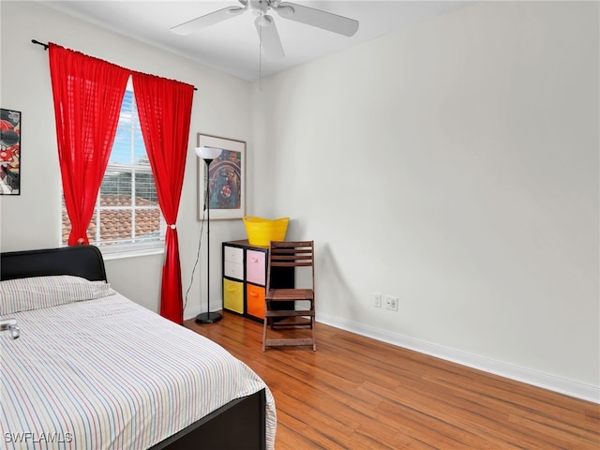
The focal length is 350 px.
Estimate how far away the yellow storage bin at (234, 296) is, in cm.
378.1
